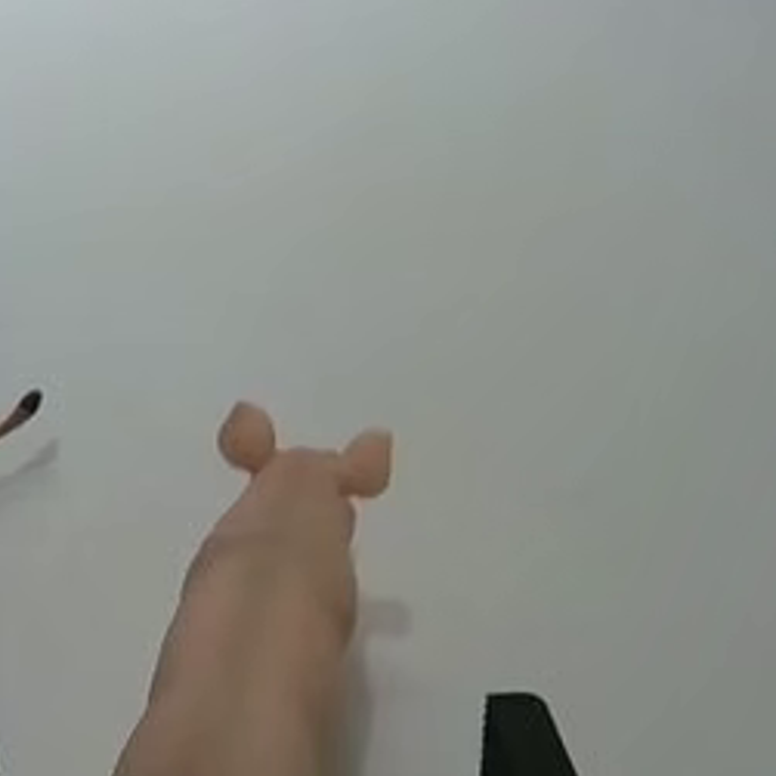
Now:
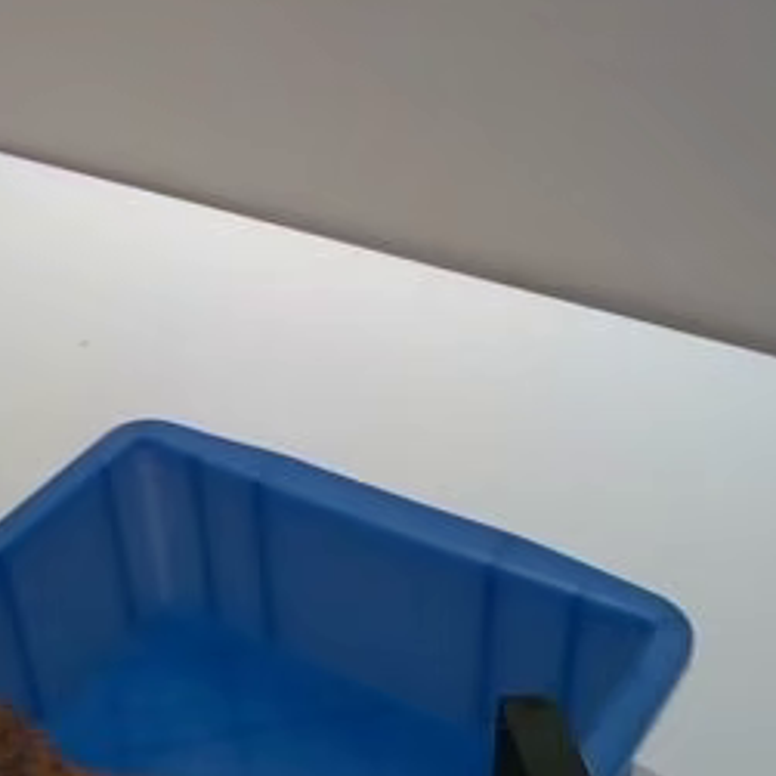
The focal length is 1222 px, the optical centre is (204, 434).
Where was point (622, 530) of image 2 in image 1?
out of view
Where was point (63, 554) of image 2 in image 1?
out of view
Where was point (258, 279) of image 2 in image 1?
out of view
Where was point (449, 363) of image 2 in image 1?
out of view
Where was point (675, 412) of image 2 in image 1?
out of view
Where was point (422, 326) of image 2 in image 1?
out of view
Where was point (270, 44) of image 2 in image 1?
out of view
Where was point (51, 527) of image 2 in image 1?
out of view
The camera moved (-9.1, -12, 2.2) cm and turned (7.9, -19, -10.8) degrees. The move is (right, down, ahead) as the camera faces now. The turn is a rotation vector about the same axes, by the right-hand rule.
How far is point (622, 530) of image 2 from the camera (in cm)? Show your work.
Match in image 1: out of view, so can't triangulate
Depth ≈ 42.5 cm
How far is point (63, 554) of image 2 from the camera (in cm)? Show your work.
Match in image 1: out of view, so can't triangulate
Depth ≈ 35.7 cm
